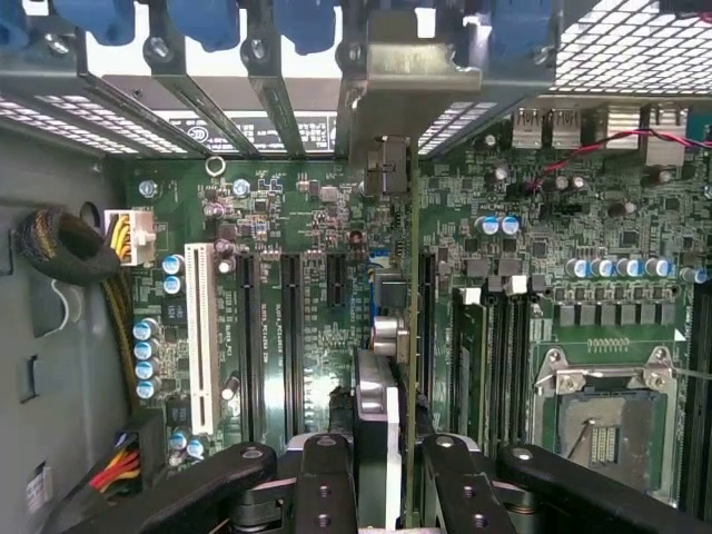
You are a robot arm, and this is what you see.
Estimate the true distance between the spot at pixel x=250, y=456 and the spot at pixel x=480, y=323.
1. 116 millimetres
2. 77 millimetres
1
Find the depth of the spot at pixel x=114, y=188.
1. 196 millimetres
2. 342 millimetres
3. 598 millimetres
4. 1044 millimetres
1
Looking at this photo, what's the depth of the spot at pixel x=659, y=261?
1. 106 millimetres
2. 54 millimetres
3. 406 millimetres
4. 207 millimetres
4
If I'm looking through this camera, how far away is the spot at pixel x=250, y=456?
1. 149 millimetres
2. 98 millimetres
2
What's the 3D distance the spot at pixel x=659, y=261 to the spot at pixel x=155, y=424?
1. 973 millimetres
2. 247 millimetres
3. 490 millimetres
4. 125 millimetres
2
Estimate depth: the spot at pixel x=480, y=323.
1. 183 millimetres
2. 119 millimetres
1
